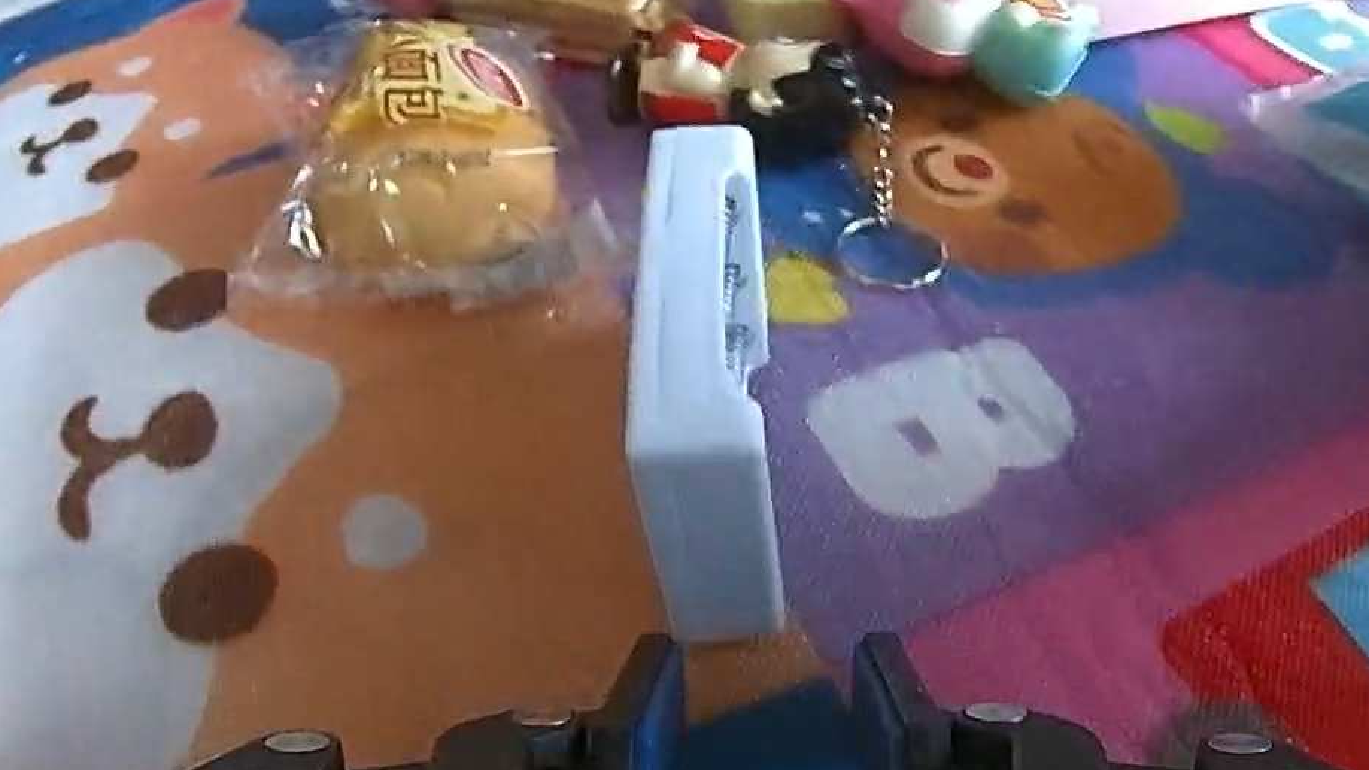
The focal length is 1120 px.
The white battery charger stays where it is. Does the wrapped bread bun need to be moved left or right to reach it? right
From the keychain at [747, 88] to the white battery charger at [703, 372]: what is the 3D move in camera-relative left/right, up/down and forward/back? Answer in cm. left by 0.4 cm, then down by 6.8 cm, then back by 10.0 cm
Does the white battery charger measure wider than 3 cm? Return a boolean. false
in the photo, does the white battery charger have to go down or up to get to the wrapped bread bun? up
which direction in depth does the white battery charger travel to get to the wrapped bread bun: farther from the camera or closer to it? farther
